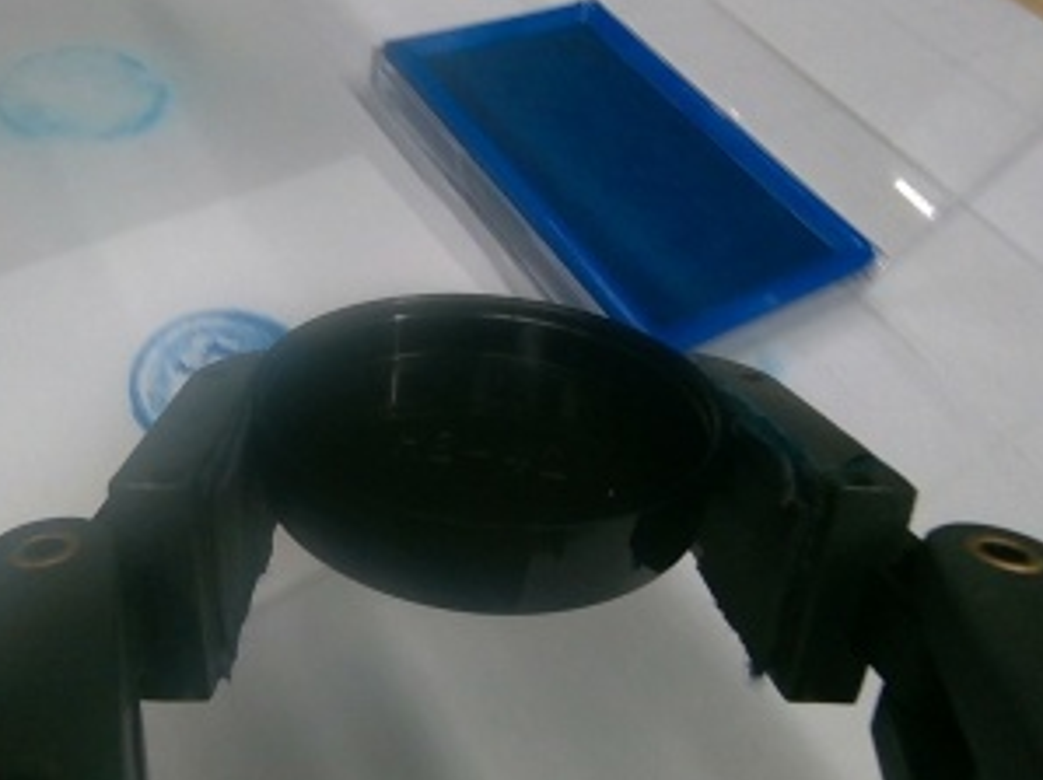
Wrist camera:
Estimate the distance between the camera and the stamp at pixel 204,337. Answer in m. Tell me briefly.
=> It's roughly 0.182 m from the lens.
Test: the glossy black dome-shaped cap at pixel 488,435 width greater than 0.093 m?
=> no
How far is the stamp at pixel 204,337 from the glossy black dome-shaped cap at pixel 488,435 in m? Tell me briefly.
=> Straight line: 0.107 m.
